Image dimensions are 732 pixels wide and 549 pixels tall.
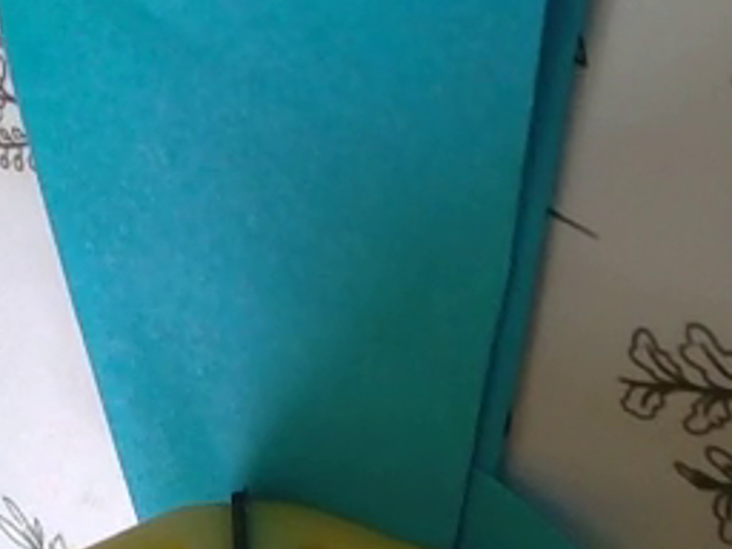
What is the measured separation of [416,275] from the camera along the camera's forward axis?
75 mm

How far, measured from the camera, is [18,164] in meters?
0.095

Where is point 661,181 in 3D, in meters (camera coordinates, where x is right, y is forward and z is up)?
(0.016, 0.064, 0.005)

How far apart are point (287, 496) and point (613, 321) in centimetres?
3.4

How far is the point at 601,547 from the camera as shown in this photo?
7.8cm

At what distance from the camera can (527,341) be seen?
0.074m

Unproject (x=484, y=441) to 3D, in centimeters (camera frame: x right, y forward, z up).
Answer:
(0.8, 7.9, -1.1)

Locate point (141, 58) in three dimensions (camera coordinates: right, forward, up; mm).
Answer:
(-17, 80, 16)

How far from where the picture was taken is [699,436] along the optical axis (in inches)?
2.78

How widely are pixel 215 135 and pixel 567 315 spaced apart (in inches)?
1.06

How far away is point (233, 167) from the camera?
0.079m

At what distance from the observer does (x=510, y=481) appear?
0.080 meters

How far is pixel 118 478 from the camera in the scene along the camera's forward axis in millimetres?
106

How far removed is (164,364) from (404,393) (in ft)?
0.076

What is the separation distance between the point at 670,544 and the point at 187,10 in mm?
47

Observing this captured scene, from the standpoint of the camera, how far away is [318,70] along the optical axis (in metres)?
0.072

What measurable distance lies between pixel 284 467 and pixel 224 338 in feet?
0.037
